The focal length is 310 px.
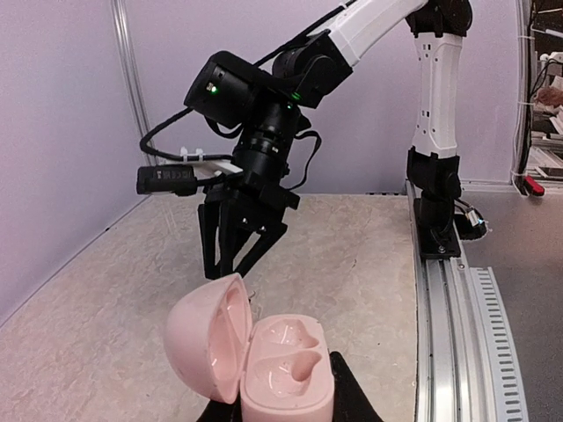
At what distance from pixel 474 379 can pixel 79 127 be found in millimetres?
905

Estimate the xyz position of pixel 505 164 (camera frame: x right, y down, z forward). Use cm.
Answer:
(54.4, -11.5, 61.8)

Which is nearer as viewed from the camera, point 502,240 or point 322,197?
point 502,240

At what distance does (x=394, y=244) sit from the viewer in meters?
0.509

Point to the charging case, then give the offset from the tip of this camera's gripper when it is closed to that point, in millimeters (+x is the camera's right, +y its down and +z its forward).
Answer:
[264,356], offset (-6, -13, -19)

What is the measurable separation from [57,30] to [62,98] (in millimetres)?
178

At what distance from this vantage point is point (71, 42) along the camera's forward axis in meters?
0.572

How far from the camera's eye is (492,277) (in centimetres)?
38.9

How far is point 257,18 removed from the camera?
63.1 cm

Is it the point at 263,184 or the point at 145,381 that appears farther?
the point at 145,381

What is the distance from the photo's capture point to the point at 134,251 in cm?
60.4

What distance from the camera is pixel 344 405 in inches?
2.43

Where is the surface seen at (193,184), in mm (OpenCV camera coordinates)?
(-80, -25, 272)

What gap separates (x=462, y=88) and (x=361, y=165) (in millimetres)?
311

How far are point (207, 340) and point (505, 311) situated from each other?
16.73 inches

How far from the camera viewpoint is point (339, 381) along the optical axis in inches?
2.79

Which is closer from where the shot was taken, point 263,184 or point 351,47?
point 263,184

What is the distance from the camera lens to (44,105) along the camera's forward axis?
0.537 m
